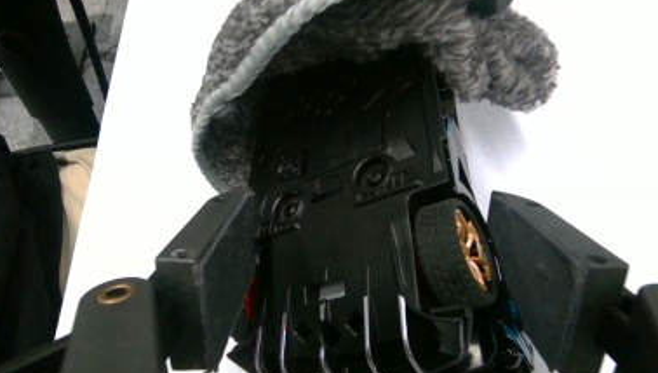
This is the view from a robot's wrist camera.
Prompt: Depth estimate for the spot at column 648, row 347, please. Report lengths in inches.
Response: ~2.1 inches.

Prompt: Depth estimate for the spot at column 124, row 199, please. Report lengths in inches.
Response: ~5.7 inches.

Prompt: Depth estimate for the spot at column 84, row 88, please. Report lengths in inches.
Response: ~16.2 inches.

